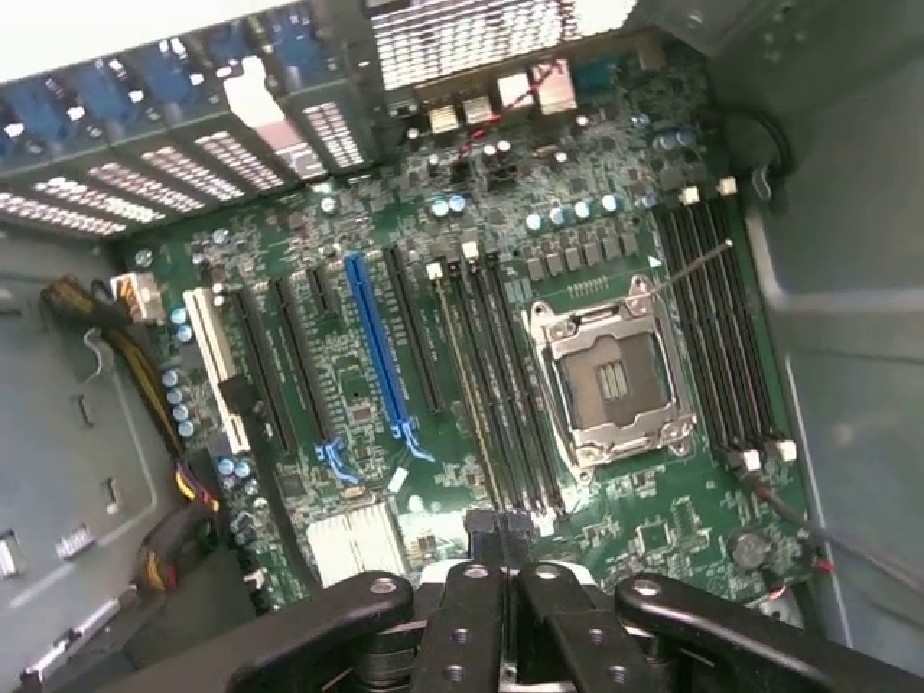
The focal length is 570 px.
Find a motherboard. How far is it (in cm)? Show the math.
Position in the image: (508, 321)
Edge pixels: (209, 450), (759, 305)
Apparent size = √((759 - 209)² + (450 - 305)²) = 569 px
True size ≈ 30.8 cm
Depth = focal length · true size / apparent size = 570 · 30.8 / 569 = 30.9 cm
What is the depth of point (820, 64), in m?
0.227
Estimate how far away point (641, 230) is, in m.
0.306
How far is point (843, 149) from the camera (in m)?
0.231
